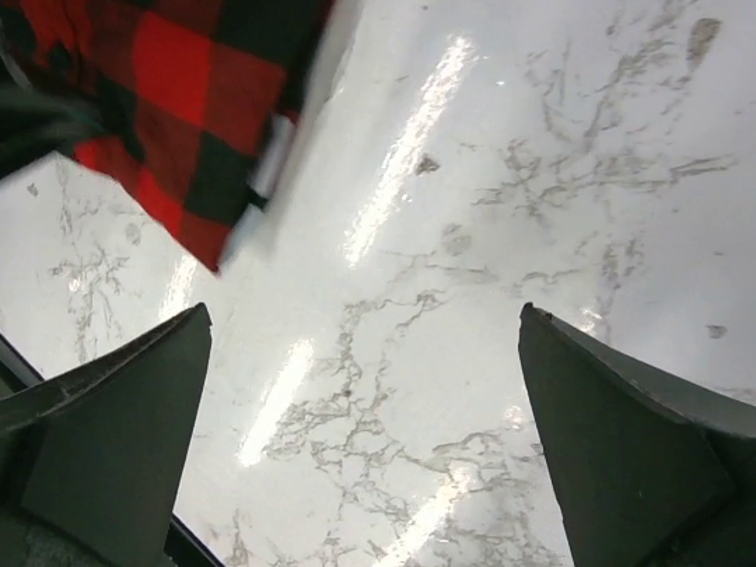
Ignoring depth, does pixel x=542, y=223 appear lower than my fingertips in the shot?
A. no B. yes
A

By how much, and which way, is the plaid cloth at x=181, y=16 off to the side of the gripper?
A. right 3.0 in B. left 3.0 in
B

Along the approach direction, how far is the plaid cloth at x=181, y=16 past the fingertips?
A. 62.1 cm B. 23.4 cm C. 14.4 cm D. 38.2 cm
C

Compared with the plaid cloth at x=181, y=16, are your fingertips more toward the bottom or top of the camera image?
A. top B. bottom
B

